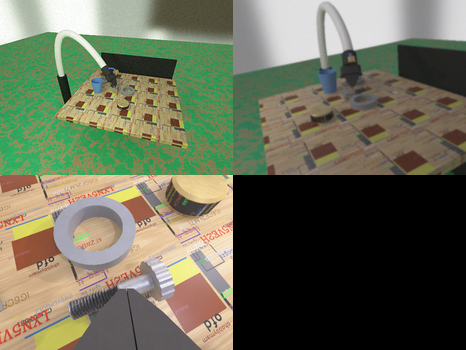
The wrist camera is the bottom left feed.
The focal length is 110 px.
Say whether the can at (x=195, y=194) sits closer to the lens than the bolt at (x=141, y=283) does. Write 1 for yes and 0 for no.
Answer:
0
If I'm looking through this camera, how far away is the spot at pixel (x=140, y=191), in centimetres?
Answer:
21.3 centimetres
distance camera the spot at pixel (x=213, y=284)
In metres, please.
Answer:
0.153 metres
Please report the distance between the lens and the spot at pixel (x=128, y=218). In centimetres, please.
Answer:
16.0 centimetres
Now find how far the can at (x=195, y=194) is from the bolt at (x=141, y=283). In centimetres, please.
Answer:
15.6 centimetres
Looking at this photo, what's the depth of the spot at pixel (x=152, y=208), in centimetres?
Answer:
19.9 centimetres
